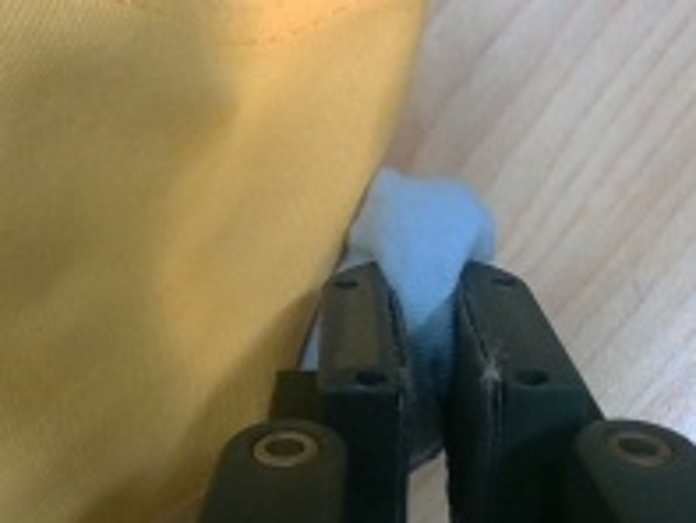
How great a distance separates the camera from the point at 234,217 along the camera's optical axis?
0.441ft

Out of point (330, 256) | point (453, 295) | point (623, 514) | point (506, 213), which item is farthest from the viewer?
point (506, 213)

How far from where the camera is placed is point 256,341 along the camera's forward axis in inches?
5.23

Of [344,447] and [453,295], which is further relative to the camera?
[453,295]

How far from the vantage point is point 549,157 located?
0.512 ft

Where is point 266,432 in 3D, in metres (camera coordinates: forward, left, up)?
(0.075, 0.008, -0.017)

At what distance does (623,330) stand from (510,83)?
56mm

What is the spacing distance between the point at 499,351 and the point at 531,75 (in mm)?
92

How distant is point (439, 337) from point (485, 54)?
80 mm

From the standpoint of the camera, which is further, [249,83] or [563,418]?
[249,83]

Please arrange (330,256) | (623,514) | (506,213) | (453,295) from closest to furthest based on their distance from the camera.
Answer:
(623,514), (453,295), (330,256), (506,213)

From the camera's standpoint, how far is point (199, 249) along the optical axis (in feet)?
0.435

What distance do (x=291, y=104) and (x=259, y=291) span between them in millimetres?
33

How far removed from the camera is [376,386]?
0.260ft

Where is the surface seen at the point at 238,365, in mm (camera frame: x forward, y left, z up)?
(133, 19, -18)

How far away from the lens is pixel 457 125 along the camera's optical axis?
16.0 cm

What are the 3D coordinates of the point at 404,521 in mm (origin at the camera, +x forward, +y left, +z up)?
(82, -6, -28)

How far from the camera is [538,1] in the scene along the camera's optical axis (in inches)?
6.51

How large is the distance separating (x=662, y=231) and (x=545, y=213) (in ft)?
0.074

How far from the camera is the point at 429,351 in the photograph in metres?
0.106

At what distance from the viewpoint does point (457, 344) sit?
9.9cm
